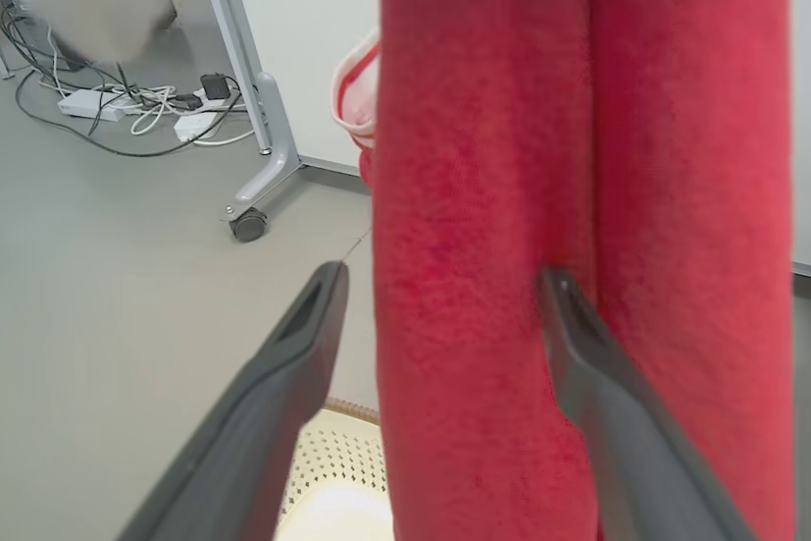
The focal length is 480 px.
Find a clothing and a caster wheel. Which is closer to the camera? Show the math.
Clothing: pixel (582, 128), depth ≈ 10.5 cm
Caster wheel: pixel (251, 224), depth ≈ 85.9 cm
Comparison: 10.5 < 85.9
Closer: clothing
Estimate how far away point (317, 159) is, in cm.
92.9
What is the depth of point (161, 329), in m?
0.730
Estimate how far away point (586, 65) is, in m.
0.103
